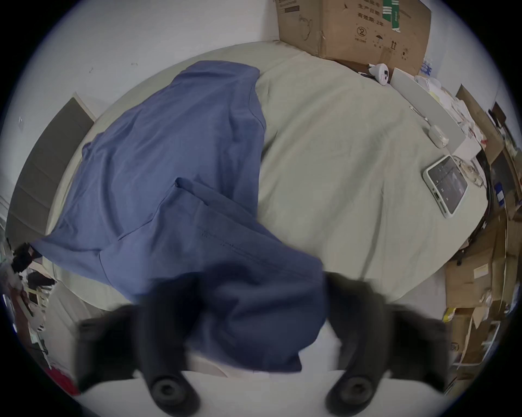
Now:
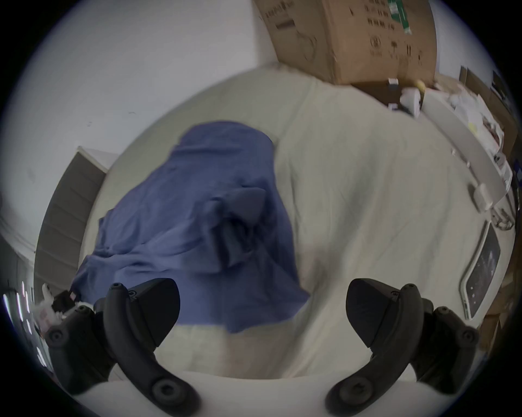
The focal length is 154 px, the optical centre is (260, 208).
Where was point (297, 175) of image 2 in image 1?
[272, 85]
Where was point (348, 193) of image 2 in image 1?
[308, 93]
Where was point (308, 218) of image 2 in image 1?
[275, 99]
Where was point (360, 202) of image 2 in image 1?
[316, 97]
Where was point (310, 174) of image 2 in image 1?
[282, 85]
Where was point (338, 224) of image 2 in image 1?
[297, 103]
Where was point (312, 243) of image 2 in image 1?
[276, 108]
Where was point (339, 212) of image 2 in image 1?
[299, 99]
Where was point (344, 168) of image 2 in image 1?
[307, 85]
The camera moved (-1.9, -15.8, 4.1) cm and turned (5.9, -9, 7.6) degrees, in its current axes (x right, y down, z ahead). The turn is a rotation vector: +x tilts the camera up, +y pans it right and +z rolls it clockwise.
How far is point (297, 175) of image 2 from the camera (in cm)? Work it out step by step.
In image 1: (272, 85)
Lens distortion: too large to triangulate
Estimated depth ≈ 19.3 cm
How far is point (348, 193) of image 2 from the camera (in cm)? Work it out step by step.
In image 1: (308, 93)
Lens distortion: too large to triangulate
Estimated depth ≈ 16.1 cm
